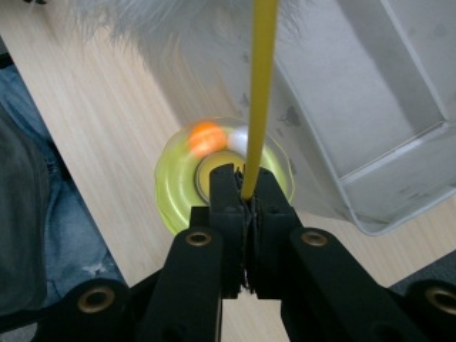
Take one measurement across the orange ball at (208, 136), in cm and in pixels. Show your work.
Physical size ≈ 2.0 cm
Edges: (190, 144), (224, 131)
Size in the image = √((224 − 190)² + (144 − 131)²) = 36 px
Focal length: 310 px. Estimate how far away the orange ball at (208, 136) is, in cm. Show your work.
Distance = focal length × physical size ÷ size in the image = 310 × 2.0 ÷ 36 = 17.2 cm
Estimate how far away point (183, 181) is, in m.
0.17
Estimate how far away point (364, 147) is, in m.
0.45
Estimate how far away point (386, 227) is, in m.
0.25
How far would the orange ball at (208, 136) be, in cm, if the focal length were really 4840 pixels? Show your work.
Distance = focal length × physical size ÷ size in the image = 4840 × 2.0 ÷ 36 = 268.9 cm
